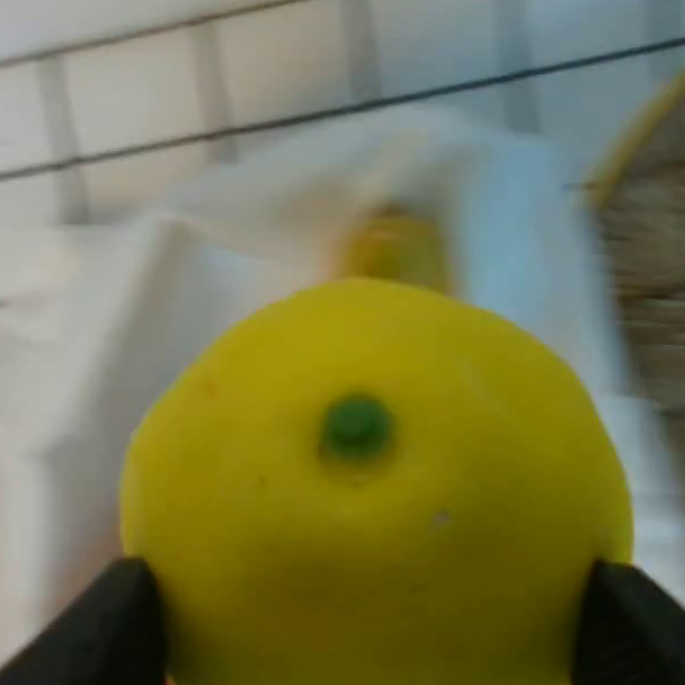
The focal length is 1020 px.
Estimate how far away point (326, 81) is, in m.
0.32
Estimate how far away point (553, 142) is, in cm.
31.4
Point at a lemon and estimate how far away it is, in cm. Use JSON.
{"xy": [373, 486], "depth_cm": 10.2}
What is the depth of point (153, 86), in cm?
31.3
